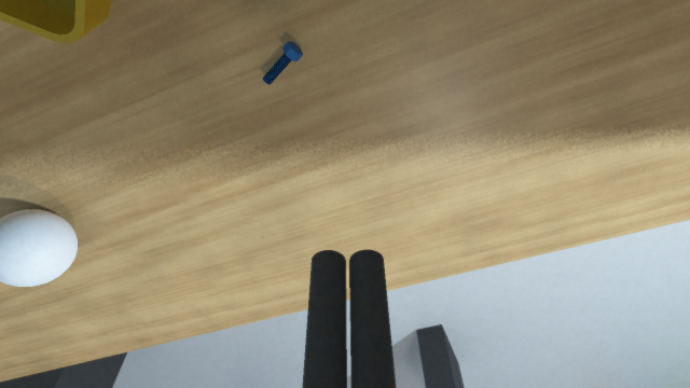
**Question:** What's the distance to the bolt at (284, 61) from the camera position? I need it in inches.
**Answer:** About 7.2 inches

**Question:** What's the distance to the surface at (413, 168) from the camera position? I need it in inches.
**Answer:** About 9.1 inches

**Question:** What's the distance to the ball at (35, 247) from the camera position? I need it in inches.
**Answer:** About 8.7 inches

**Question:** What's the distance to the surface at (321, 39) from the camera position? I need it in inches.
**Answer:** About 7.1 inches

